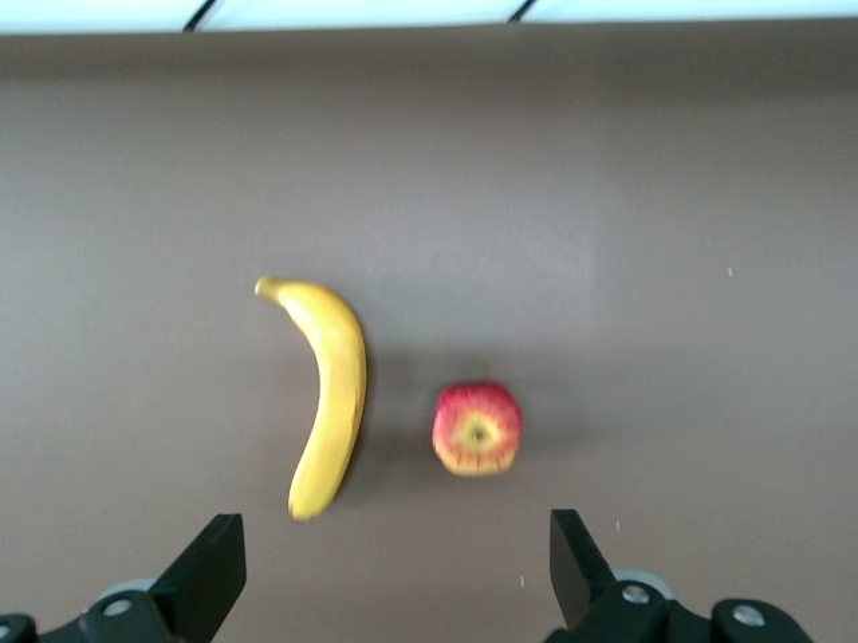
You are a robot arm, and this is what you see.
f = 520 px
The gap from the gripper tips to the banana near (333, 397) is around 227 millimeters.
